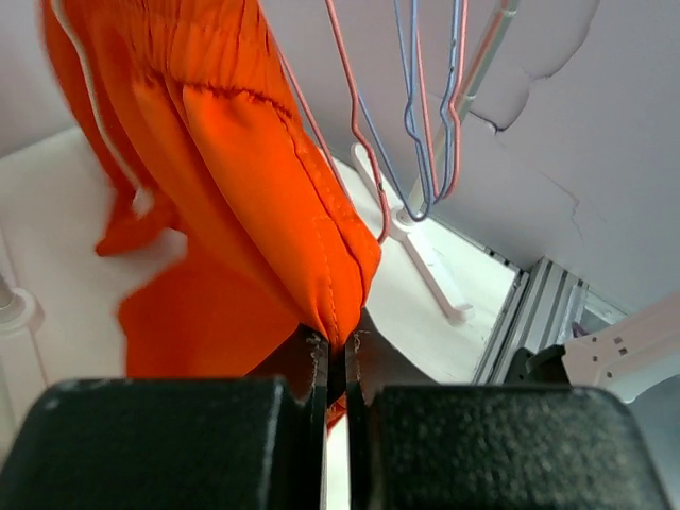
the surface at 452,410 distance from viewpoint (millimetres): 32
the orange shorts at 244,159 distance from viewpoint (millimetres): 116
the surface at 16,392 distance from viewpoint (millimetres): 397
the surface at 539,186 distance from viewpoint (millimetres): 653
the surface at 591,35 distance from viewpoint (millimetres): 502
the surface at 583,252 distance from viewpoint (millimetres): 675
